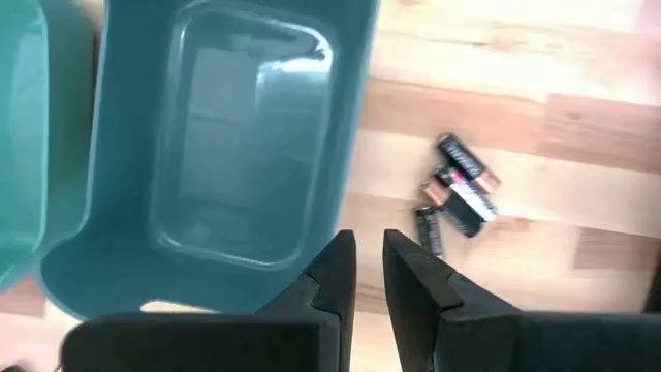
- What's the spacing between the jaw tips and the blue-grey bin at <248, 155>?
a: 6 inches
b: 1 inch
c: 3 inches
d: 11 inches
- a
